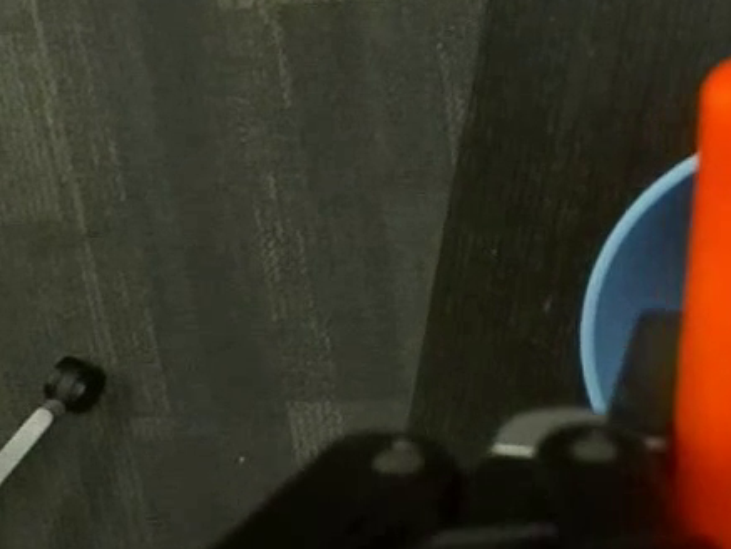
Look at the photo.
**Question:** How far into the scene is point <392, 86>, counting from the camera?
**Answer:** Roughly 1.14 m.

**Question:** Camera distance of point <151, 544>?
**Answer:** Roughly 1.39 m.

**Question:** which is nearer, point <562, 501> or point <66, 156>
**Answer:** Point <562, 501>.

**Question:** Tell which is farther away: point <10, 548> or point <484, 174>.
**Answer:** Point <10, 548>.

**Question:** Along the viewing direction, how far away is point <25, 459>?
**Answer:** Roughly 1.41 m.

